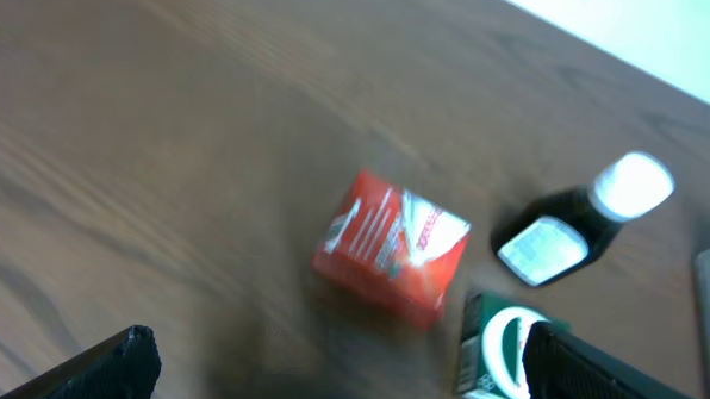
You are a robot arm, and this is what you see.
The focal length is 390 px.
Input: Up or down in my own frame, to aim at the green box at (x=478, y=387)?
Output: Down from the camera's view.
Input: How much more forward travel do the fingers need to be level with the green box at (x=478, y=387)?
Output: Around 0.079 m to go.
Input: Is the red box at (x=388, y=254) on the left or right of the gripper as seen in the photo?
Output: For the red box at (x=388, y=254), it's right.
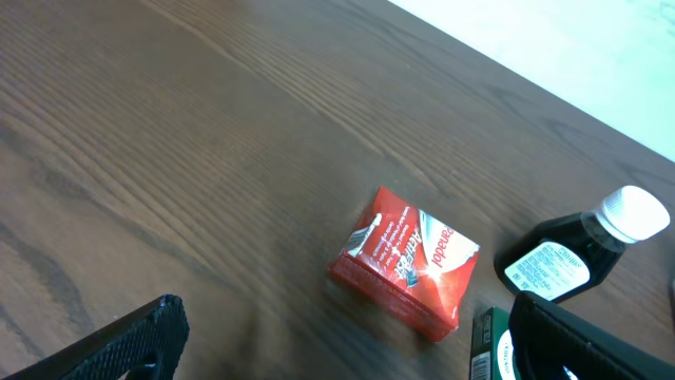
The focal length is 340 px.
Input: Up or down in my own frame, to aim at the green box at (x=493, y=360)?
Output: Down from the camera's view.
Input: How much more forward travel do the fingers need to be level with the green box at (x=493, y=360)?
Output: Around 0.068 m to go.
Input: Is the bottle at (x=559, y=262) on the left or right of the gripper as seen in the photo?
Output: For the bottle, it's right.
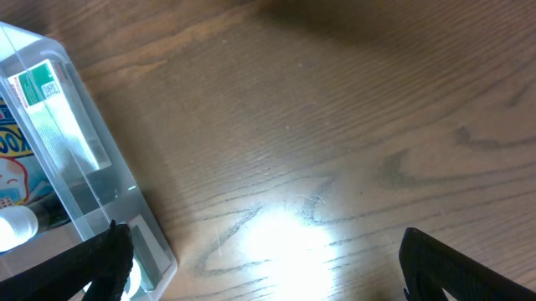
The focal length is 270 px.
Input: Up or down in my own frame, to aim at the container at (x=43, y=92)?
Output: Up from the camera's view.
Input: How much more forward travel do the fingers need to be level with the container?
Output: Around 0.194 m to go.
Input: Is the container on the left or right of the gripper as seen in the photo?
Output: For the container, it's left.
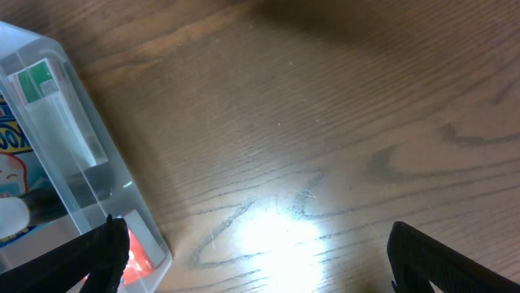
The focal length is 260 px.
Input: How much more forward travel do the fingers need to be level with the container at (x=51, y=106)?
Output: Around 0.189 m to go.
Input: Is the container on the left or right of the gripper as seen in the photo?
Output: For the container, it's left.
